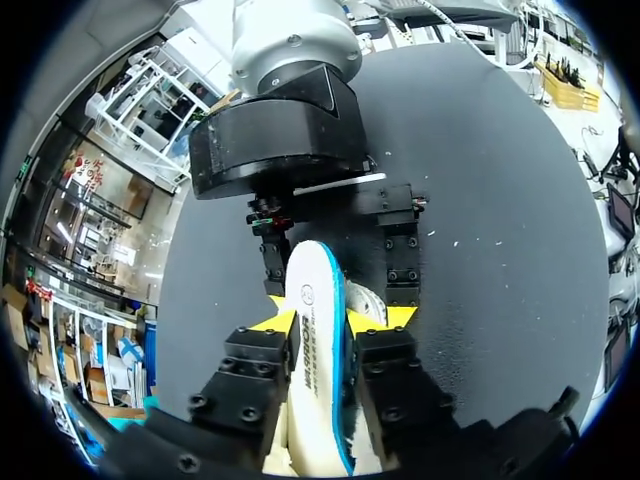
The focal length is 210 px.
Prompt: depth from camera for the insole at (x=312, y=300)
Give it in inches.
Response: about 4.3 in

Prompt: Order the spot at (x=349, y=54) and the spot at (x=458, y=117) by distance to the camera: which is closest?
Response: the spot at (x=349, y=54)

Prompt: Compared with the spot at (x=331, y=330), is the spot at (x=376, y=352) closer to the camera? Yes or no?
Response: yes

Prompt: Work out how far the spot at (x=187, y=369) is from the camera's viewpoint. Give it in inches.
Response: about 8.7 in

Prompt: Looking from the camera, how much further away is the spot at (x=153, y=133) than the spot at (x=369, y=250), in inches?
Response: about 63.6 in

